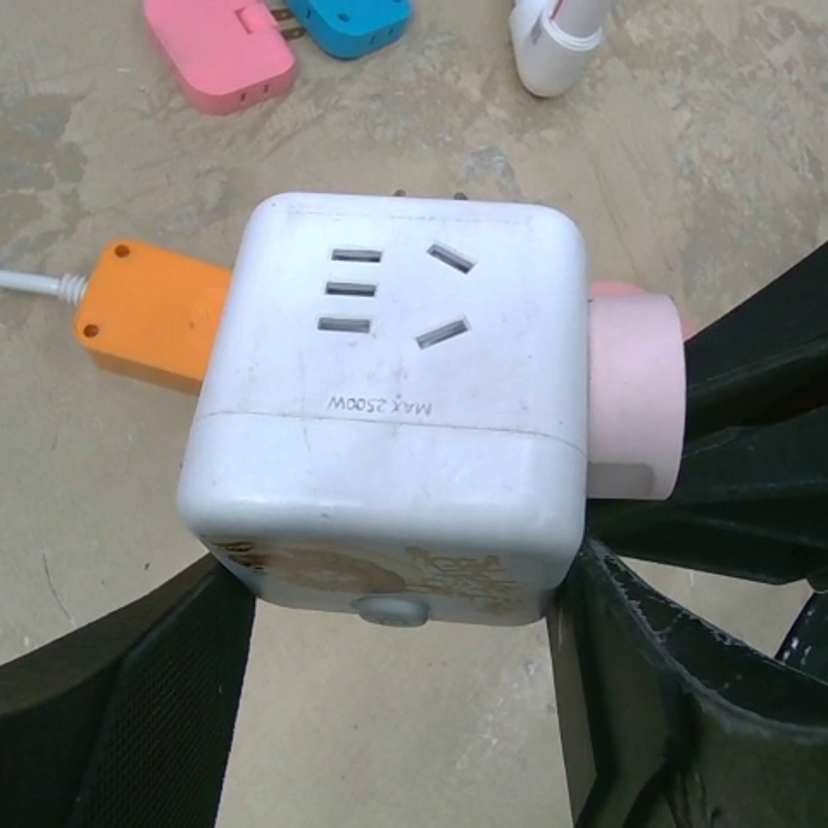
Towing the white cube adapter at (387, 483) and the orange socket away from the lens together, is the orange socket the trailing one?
no
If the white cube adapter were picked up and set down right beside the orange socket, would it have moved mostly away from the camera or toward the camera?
away from the camera
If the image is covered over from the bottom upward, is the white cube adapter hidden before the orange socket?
yes
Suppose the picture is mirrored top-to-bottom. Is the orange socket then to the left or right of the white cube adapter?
left
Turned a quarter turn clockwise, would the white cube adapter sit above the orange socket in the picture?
no
